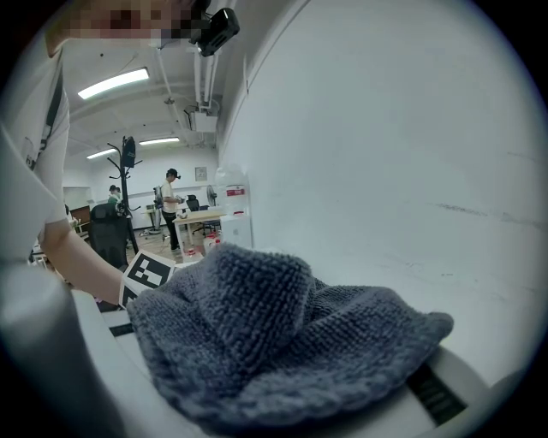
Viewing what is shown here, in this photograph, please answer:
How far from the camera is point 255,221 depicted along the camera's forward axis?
1.130m

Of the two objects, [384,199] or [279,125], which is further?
[279,125]

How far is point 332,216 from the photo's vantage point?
396 millimetres

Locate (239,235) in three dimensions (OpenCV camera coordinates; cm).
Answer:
(-32.8, 16.1, 122.5)

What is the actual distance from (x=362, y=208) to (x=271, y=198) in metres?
0.580

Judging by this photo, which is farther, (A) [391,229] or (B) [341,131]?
(B) [341,131]

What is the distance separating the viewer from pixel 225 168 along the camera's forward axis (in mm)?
1168

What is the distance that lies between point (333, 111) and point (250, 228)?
1112 millimetres

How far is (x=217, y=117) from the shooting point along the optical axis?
2297mm

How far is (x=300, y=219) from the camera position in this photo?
0.565 meters

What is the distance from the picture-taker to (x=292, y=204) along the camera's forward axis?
1.985 ft

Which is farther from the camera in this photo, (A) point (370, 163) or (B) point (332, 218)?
(B) point (332, 218)

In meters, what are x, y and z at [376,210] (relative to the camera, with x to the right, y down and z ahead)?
(0.246, -0.020, 0.261)

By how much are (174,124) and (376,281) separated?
4974 millimetres

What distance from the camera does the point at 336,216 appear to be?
38.0 cm

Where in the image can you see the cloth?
(274,342)

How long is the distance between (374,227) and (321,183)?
22.4 centimetres

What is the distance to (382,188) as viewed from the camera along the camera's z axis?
24.0 cm
